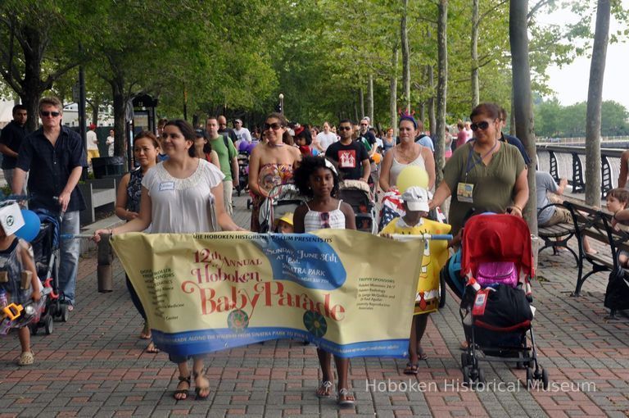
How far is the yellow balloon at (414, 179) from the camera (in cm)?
976.6
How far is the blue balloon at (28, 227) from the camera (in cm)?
798.0
